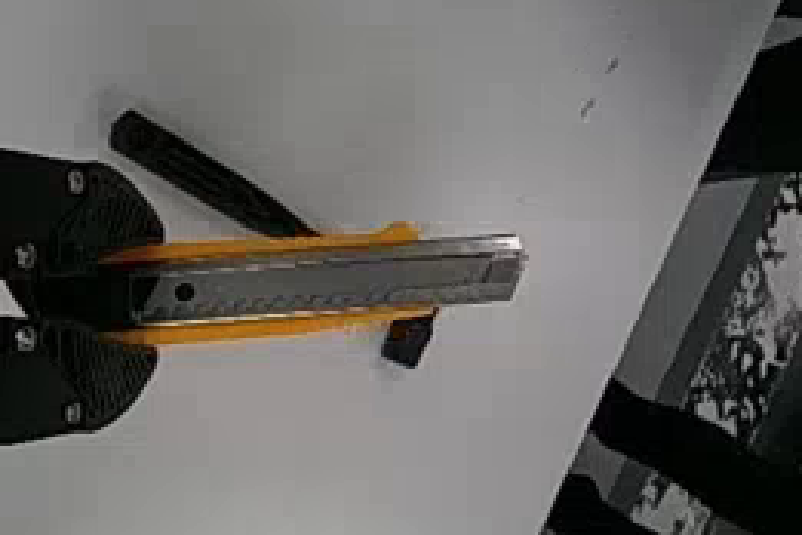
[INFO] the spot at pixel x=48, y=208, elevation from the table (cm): 15.3
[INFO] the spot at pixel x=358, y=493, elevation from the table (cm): 0.0
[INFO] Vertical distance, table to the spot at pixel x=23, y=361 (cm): 16.2
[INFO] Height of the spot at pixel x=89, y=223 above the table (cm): 14.6
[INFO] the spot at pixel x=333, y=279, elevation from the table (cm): 16.9
